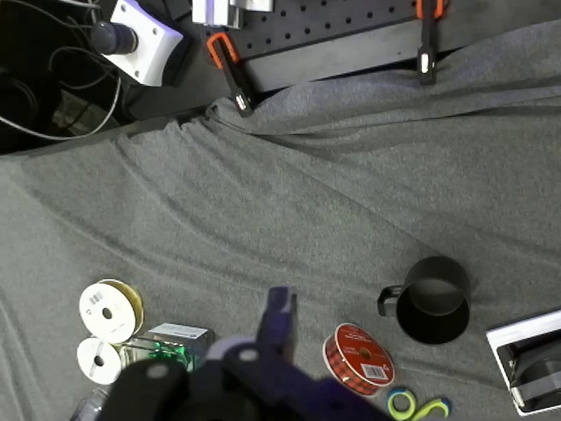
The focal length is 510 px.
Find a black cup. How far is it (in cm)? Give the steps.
Pixel: (429, 303)
Edges: (401, 327), (467, 276)
Apparent span = √((467 - 401)² + (327 - 276)²) = 83 px
True span ≈ 10.1 cm
Distance = focal length · true span / apparent span = 510 · 10.1 / 83 = 62.1 cm
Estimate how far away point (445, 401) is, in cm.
70.5
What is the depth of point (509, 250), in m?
0.628
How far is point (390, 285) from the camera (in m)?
0.679
